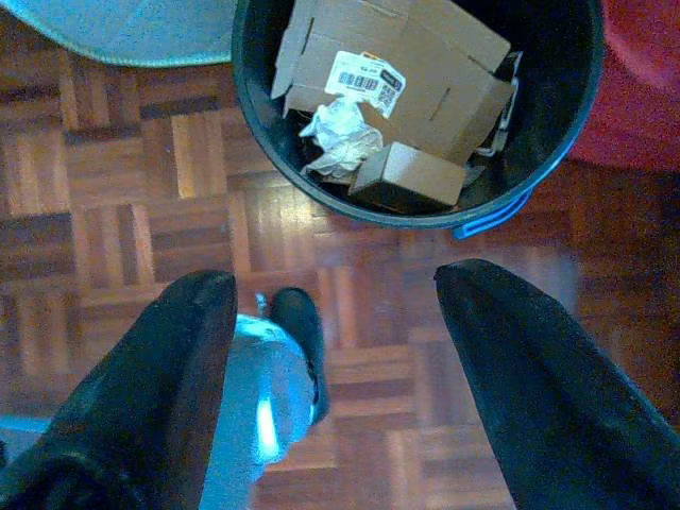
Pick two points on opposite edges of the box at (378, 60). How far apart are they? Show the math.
Actual size ≈ 21.4 cm
Edges: (285, 33), (508, 98)
Size in pixels = √((508 - 285)² + (98 - 33)²) = 232 px
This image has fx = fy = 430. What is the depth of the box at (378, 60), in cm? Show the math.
Distance from the camera = focal length · actual size / size in pixels = 430 · 21.4 / 232 = 39.7 cm
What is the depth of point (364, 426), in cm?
64.3
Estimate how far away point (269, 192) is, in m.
0.64
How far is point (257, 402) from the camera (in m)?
0.22
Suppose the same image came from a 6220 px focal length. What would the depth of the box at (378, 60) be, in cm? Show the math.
Distance from the camera = focal length · actual size / size in pixels = 6220 · 21.4 / 232 = 573.7 cm
